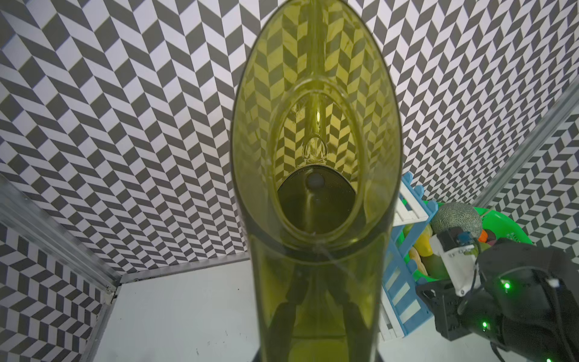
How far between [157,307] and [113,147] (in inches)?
14.09

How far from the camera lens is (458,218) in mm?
556

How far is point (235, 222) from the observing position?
1.730ft

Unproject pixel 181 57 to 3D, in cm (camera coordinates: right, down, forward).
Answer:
(-17.6, -18.1, 29.4)

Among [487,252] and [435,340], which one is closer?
[487,252]

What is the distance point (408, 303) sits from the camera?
0.445 m

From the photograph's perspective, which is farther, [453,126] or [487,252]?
[453,126]

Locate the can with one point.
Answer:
(316,125)

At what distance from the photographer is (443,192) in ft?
2.287

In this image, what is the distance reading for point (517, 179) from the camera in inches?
26.24

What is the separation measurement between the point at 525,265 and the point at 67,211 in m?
0.710

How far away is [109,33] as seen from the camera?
0.262 metres

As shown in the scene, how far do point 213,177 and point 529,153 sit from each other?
2.970ft

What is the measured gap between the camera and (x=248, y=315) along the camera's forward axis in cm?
48.5

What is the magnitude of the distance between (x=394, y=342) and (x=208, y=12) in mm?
669

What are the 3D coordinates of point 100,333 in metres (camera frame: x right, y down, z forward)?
(-0.446, 0.292, 0.443)

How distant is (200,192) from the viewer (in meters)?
0.448

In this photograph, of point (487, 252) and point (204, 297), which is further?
point (204, 297)
